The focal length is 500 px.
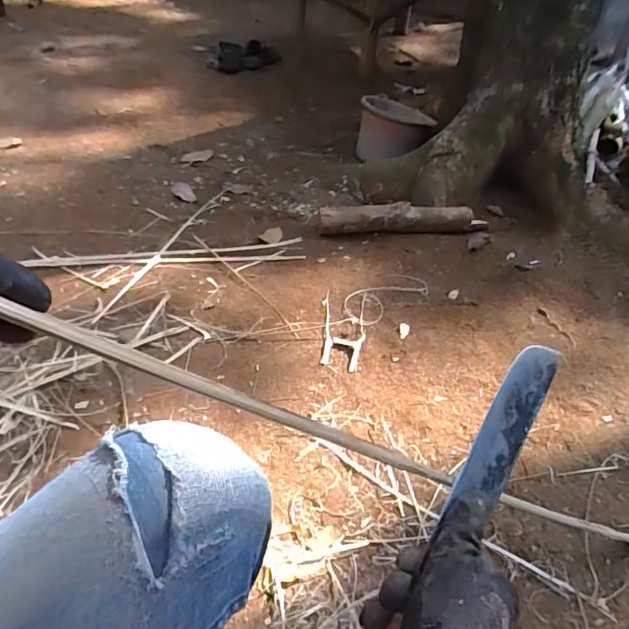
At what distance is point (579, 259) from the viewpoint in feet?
4.263

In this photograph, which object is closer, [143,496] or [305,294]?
[143,496]

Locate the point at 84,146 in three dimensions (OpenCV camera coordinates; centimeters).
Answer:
(-74.3, -54.1, 162.7)

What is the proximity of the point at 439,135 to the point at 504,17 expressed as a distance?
351 millimetres

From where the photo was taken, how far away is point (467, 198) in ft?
5.013

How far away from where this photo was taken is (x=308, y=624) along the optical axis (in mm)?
593

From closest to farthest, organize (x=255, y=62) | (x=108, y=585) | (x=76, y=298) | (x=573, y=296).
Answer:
(x=108, y=585), (x=76, y=298), (x=573, y=296), (x=255, y=62)

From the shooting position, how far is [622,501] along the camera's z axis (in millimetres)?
734

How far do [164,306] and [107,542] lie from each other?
2.627 feet

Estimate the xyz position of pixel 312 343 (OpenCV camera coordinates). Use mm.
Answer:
(-4, 57, 996)

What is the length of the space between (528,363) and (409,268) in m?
0.874

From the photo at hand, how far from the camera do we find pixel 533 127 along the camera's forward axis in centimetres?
149.8

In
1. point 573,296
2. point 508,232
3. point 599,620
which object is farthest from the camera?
point 508,232

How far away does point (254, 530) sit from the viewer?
0.295 meters

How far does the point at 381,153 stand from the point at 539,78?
51.1 centimetres

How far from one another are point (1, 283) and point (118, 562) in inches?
6.66

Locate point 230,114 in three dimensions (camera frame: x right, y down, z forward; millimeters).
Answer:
(-321, -768, 1939)

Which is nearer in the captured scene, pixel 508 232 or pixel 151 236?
pixel 151 236

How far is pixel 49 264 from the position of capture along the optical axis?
1.135 metres

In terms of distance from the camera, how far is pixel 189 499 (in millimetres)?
280

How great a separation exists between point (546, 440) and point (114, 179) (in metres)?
1.325

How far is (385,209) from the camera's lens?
51.91 inches

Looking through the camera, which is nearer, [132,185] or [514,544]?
[514,544]
